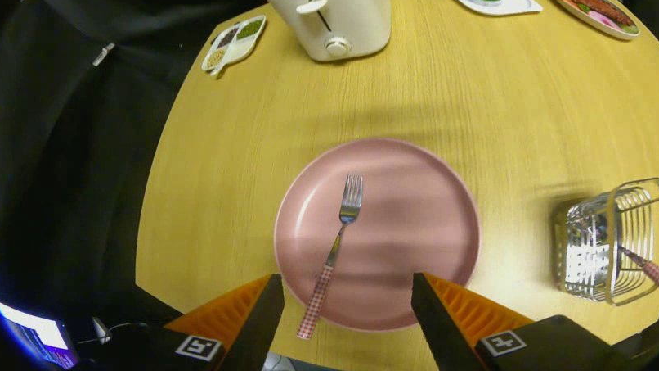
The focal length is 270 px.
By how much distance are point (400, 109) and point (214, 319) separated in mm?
291

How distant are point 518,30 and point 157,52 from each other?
3.352 feet

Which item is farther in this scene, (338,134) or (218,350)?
(338,134)

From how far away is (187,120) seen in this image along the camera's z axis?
1.543 feet

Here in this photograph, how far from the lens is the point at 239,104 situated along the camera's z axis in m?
0.413

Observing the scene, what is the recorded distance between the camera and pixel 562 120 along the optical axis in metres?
0.205

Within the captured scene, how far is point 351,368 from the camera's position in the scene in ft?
0.738

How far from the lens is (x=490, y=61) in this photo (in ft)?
0.855

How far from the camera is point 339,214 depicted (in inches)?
10.86

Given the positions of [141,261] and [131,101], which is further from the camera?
[131,101]

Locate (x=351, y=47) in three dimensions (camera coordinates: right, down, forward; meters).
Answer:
(0.026, -0.208, 0.308)

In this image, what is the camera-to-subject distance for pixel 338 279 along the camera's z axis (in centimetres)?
25.7

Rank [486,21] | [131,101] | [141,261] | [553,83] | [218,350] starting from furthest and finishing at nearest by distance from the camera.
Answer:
[131,101]
[141,261]
[486,21]
[553,83]
[218,350]

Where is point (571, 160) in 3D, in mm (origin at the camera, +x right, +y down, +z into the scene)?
(249, -27, 192)

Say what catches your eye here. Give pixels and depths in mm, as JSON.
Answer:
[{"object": "table", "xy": [498, 94], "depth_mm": 247}, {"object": "plate", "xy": [423, 216], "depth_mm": 244}]

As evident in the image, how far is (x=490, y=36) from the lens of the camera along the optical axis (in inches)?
10.59

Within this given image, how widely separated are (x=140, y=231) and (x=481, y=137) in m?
0.603

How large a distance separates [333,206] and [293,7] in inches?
10.64
